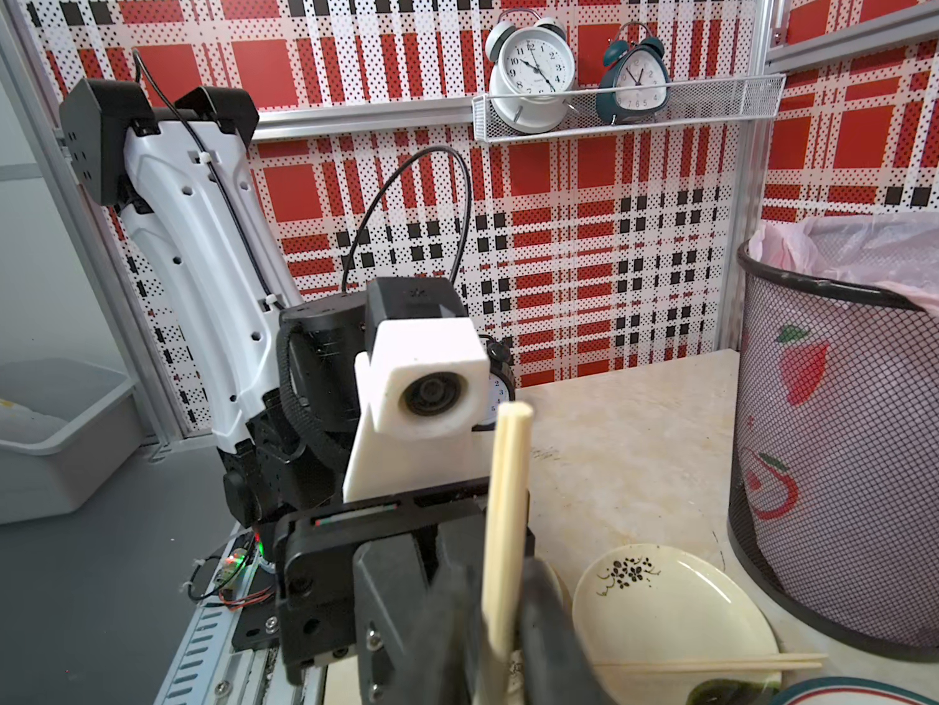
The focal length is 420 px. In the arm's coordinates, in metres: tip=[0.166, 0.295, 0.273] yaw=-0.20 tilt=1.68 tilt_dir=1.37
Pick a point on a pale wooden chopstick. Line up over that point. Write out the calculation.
Pale wooden chopstick: pixel (513, 426)
Going straight down, the gripper lands: below the image
Offset right in the image ≈ 0.006 m
Offset up in the image ≈ -0.007 m (as if seen from straight overhead; perspective puts the point's pixel above the landing spot)
Image right, in the arm's axes = (cos(yaw), sin(yaw)) = (cos(-0.20), sin(-0.20)) = (0.980, -0.199)
Image up, in the arm's axes = (-sin(yaw), cos(yaw)) = (0.199, 0.980)
Move = offset right × image right + offset up × image up = 0.006 × (0.980, -0.199) + (-0.007) × (0.199, 0.980) = (0.004, -0.008) m
New position = tip + move = (0.166, 0.295) + (0.004, -0.008) = (0.170, 0.287) m
Distance to move = √(0.004² + (-0.008)²) = 0.009 m
Lined up before moving (within 0.02 m)? 0.009 < 0.02, so yes
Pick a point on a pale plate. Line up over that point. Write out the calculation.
Pale plate: pixel (659, 606)
Going straight down, the gripper lands: below the image
Offset right in the image ≈ 0.139 m
Offset up in the image ≈ 0.207 m
Image right, in the arm's axes = (cos(yaw), sin(yaw)) = (cos(-0.20), sin(-0.20)) = (0.980, -0.199)
Image up, in the arm's axes = (-sin(yaw), cos(yaw)) = (0.199, 0.980)
Move = offset right × image right + offset up × image up = 0.139 × (0.980, -0.199) + 0.207 × (0.199, 0.980) = (0.177, 0.175) m
New position = tip + move = (0.166, 0.295) + (0.177, 0.175) = (0.343, 0.470) m
Distance to move = √(0.177² + 0.175²) = 0.249 m
Lined up before moving (within 0.02 m)? 0.249 ≥ 0.02, so no
